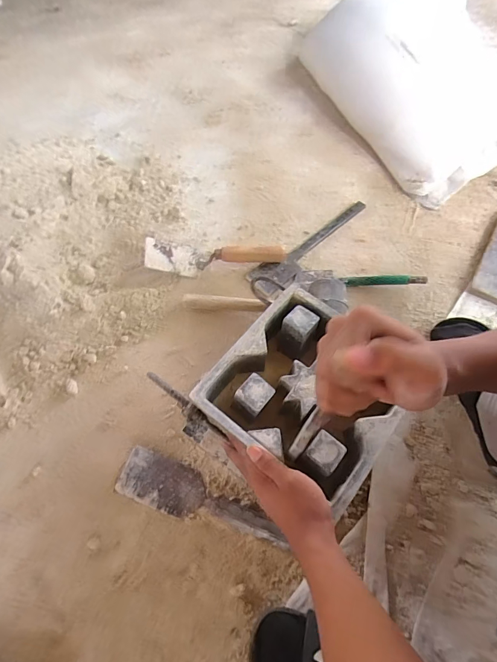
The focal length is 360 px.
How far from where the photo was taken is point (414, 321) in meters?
0.674

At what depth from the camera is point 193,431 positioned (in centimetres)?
55.5

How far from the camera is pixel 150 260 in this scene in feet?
2.199

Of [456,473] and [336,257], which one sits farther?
[336,257]

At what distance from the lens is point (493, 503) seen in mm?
531

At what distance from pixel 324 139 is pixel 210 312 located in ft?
1.887

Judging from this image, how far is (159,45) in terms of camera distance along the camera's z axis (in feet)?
3.645

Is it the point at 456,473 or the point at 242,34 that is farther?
the point at 242,34

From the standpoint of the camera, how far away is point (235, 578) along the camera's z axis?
0.491 metres

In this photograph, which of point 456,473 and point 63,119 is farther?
point 63,119

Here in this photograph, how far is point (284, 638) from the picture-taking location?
0.430m

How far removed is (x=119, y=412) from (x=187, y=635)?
0.316m

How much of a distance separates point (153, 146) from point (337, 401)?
85.8cm

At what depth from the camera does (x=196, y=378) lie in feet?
2.013

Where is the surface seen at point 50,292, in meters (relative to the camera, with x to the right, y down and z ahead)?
(-0.344, -0.068, 0.629)

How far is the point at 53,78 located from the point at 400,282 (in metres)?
1.073

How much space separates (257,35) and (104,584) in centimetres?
140.1

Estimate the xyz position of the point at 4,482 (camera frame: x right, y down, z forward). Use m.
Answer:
(-0.363, 0.226, 0.539)

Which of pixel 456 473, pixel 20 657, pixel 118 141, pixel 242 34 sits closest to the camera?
pixel 20 657

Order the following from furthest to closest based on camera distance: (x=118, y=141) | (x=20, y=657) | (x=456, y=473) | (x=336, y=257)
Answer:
(x=118, y=141)
(x=336, y=257)
(x=456, y=473)
(x=20, y=657)

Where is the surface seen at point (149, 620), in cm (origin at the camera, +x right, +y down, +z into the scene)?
(-12.8, 37.4, 46.8)

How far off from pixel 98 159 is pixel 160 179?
0.569 feet

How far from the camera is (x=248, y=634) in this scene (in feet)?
1.519
